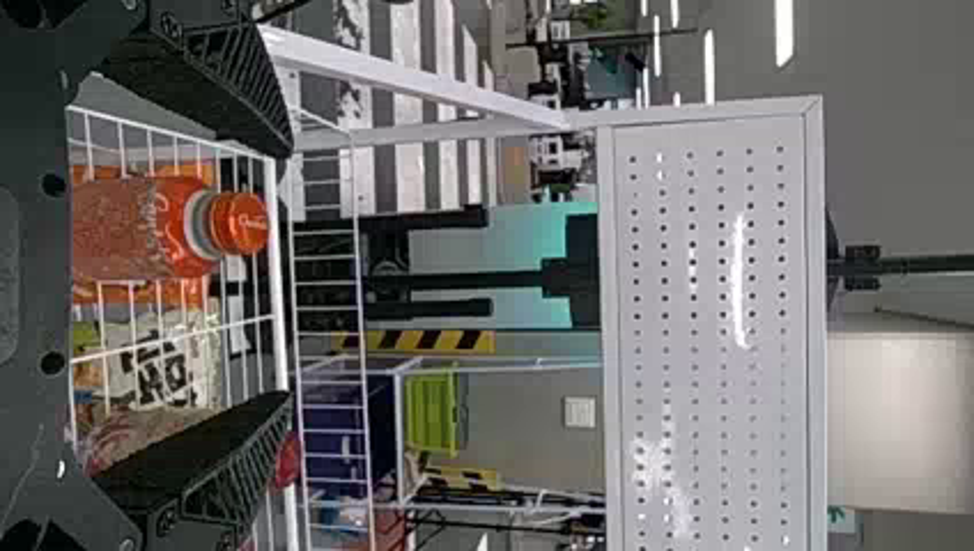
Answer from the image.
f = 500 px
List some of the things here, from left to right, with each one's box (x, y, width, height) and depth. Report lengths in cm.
1. white perforated metal rack: [264, 30, 563, 521], 45.1 cm
2. green plastic crate: [407, 374, 59, 83], 192.8 cm

